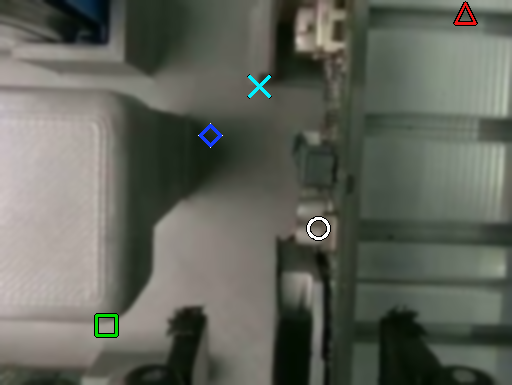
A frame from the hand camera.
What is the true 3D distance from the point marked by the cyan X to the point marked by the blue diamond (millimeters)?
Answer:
25mm
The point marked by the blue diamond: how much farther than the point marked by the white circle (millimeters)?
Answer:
68mm
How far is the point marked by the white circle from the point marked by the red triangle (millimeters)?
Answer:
117mm
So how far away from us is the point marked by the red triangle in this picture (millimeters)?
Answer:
203mm
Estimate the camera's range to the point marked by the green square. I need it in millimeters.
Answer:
213mm
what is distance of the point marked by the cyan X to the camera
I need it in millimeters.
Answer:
203mm
